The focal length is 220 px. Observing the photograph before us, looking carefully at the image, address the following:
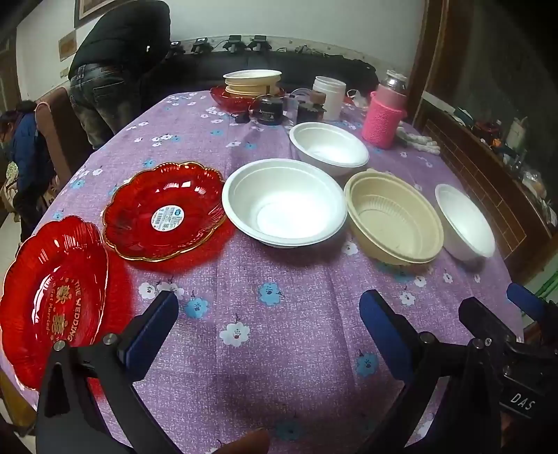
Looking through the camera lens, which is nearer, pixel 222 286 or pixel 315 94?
pixel 222 286

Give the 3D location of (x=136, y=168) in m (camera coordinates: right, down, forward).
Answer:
(-0.221, -0.100, 0.301)

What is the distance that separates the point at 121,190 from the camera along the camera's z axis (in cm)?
23.5

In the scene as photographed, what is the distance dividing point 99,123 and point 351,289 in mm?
1442

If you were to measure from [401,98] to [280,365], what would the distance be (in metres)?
0.489

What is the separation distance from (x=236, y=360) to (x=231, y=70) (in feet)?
4.970

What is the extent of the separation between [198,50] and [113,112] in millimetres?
822

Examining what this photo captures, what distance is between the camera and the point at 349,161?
0.327 meters

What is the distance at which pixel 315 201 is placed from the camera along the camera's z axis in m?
0.246

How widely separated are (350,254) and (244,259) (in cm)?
11.5

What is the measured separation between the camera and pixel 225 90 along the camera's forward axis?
1.526ft

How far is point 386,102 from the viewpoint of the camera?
338 mm

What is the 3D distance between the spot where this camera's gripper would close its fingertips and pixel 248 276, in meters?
0.076

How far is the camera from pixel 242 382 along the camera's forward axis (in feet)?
0.454

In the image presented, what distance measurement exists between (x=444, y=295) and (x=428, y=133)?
1.306m

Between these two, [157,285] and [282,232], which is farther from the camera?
[282,232]

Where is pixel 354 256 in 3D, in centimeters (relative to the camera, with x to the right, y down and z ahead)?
(9.5, 3.0, 22.4)

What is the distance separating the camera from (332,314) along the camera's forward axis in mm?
182

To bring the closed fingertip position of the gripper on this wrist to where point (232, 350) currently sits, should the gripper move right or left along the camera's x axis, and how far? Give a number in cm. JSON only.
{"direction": "left", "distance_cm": 2.9}

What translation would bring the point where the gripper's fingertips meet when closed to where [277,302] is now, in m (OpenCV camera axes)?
(0.009, 0.032, 0.058)

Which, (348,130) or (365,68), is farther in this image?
(365,68)

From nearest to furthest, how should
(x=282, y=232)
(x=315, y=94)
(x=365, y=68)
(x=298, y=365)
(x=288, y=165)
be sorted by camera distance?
(x=298, y=365) < (x=282, y=232) < (x=288, y=165) < (x=315, y=94) < (x=365, y=68)

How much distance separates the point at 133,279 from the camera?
180 mm

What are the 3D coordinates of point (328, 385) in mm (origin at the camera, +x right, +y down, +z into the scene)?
(50, 129, 139)

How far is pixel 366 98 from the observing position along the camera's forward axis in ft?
3.433

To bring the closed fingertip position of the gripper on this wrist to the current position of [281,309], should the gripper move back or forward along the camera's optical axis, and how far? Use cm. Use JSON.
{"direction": "forward", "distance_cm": 5.4}

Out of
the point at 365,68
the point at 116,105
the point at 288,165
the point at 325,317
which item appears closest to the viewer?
the point at 325,317
